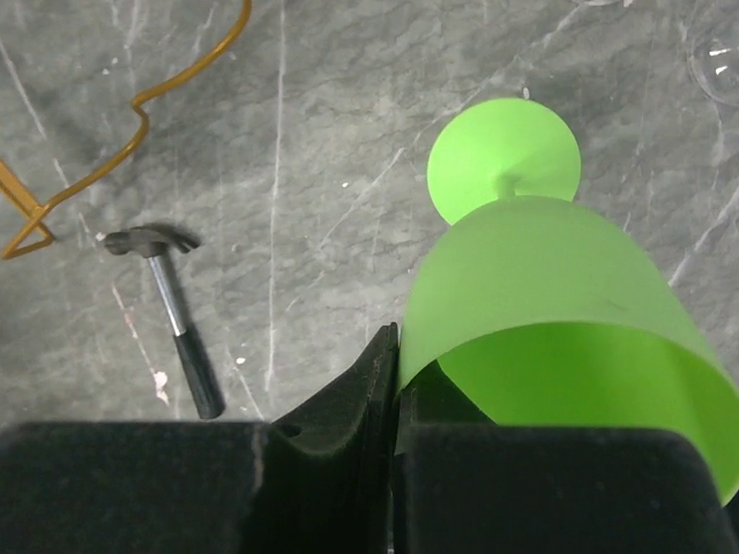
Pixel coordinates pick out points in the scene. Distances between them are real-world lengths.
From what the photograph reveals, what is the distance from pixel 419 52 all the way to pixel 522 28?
2.44 inches

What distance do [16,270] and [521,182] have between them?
0.414 m

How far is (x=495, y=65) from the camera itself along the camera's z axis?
0.961 feet

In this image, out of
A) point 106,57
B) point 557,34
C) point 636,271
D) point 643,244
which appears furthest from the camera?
point 106,57

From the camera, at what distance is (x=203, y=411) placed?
432 millimetres

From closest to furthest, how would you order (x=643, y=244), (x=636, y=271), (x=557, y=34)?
(x=636, y=271) → (x=557, y=34) → (x=643, y=244)

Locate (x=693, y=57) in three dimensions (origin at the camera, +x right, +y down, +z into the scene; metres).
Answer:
(0.184, -0.125, 0.264)

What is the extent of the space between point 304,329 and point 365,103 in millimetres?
173

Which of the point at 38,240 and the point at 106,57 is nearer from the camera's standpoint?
the point at 106,57

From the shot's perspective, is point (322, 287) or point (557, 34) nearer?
point (557, 34)

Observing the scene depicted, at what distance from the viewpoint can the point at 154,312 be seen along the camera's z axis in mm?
419

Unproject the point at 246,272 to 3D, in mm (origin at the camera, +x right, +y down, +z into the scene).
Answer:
(-91, -3, 386)

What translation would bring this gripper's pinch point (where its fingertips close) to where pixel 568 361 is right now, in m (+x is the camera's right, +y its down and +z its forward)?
(0.052, 0.009, 0.002)

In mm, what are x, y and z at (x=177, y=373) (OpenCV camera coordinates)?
(-160, 81, 437)

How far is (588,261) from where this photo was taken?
0.106m

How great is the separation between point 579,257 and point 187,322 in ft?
1.193

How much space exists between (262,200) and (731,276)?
1.045ft

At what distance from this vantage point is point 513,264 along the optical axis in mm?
108

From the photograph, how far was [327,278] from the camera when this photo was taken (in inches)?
14.60

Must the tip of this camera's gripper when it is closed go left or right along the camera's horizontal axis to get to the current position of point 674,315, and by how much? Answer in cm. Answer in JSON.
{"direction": "right", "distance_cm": 5.3}

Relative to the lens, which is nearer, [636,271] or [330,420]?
[330,420]

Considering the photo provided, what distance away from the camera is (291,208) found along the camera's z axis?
14.11 inches

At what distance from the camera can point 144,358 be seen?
439 mm

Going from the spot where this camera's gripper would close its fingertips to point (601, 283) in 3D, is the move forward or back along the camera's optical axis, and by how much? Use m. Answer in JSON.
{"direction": "back", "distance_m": 0.050}

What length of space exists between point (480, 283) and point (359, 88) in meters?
0.245

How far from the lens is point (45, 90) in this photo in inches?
14.68

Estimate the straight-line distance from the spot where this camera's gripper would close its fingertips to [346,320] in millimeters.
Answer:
232
